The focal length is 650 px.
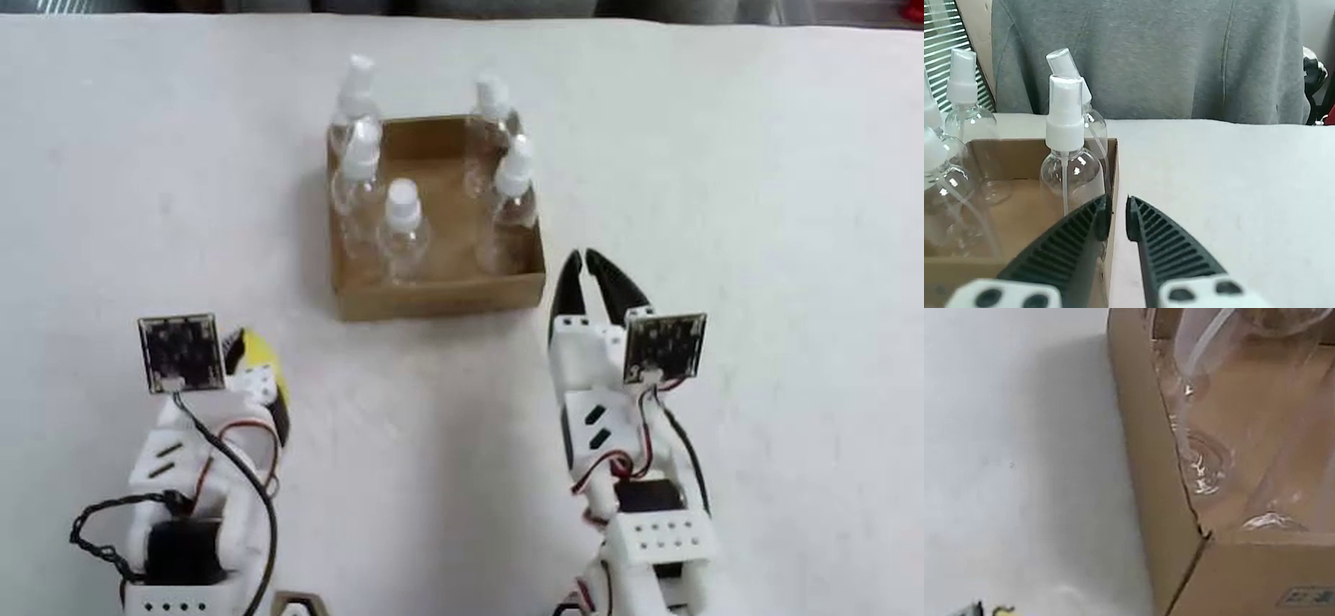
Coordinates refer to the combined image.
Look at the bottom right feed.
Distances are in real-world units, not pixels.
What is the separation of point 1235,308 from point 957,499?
11.2 cm

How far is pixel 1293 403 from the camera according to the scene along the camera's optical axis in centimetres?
28.9

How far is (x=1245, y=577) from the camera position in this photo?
0.616 feet

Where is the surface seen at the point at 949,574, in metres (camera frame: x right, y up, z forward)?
(-0.059, -0.037, 0.207)

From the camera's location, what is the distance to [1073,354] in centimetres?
28.9

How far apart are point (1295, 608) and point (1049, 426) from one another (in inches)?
4.49

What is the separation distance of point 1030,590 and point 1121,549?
0.036 metres

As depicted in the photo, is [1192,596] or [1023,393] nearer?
[1192,596]

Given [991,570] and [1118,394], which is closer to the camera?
[991,570]

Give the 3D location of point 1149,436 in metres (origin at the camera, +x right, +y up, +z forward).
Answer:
(0.007, 0.009, 0.221)

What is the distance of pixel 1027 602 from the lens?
0.206 metres

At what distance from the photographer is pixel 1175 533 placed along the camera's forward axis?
0.626ft

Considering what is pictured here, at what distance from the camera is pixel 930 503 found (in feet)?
0.732

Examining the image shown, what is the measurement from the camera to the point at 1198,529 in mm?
174

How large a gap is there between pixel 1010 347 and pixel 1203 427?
93mm

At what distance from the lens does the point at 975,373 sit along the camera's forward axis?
10.64 inches
